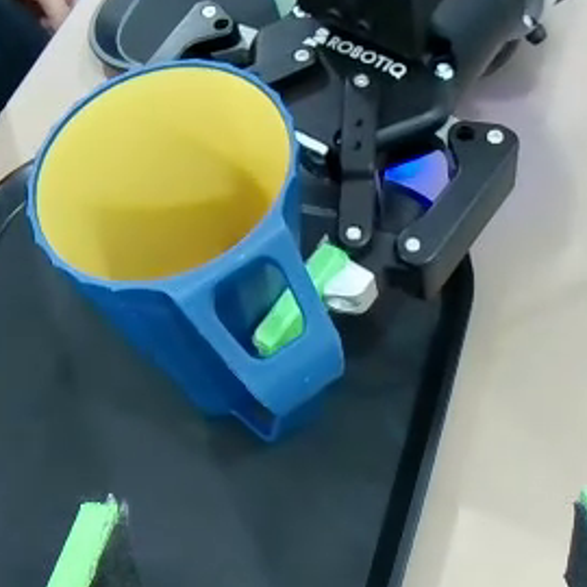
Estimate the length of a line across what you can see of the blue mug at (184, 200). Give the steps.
True span ≈ 12.1 cm
Edge pixels: (87, 98), (342, 365)
Span in the image = √((342 − 87)² + (365 − 98)²) = 369 px
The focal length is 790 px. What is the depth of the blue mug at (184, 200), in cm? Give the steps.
Depth = focal length × true span / span in the image = 790 × 12.1 / 369 = 25.9 cm
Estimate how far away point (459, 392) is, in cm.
32.0
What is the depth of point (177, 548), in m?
0.30
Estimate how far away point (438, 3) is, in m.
0.25
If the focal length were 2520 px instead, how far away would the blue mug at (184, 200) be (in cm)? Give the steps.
Depth = focal length × true span / span in the image = 2520 × 12.1 / 369 = 82.6 cm
